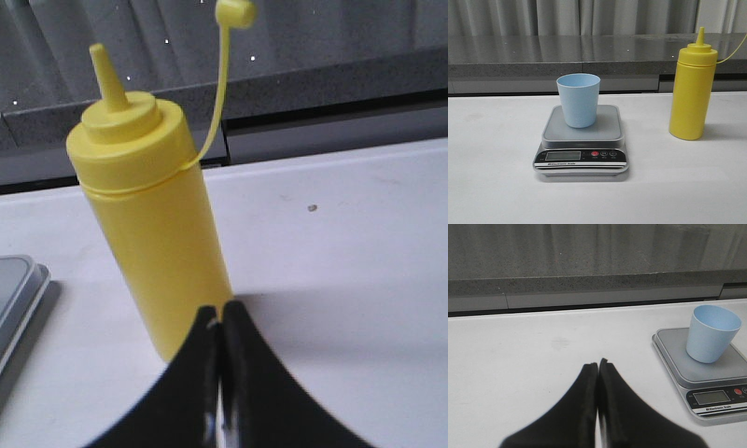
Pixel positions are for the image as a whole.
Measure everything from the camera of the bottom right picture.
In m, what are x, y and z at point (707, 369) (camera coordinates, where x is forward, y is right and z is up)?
(0.396, 0.188, -0.074)

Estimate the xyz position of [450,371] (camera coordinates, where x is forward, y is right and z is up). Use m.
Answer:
(0.419, -0.268, -0.083)

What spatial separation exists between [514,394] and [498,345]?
0.464ft

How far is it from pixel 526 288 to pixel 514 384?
0.24 m

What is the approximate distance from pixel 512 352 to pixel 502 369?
0.154 feet

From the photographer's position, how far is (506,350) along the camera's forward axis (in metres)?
0.47

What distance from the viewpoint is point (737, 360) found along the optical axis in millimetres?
415

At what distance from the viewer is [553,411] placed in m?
0.07

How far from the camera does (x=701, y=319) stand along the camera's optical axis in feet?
1.36

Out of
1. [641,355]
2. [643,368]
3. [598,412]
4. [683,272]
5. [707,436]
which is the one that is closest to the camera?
[598,412]

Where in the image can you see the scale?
[672, 359]

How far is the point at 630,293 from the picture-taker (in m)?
0.62

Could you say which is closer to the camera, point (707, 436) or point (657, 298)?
point (707, 436)

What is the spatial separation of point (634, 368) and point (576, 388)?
0.36m

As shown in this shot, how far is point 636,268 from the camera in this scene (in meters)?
0.58

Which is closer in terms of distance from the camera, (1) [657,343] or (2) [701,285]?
(1) [657,343]

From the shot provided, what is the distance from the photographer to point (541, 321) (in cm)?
55.2

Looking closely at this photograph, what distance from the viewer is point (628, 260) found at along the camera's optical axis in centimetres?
62.1
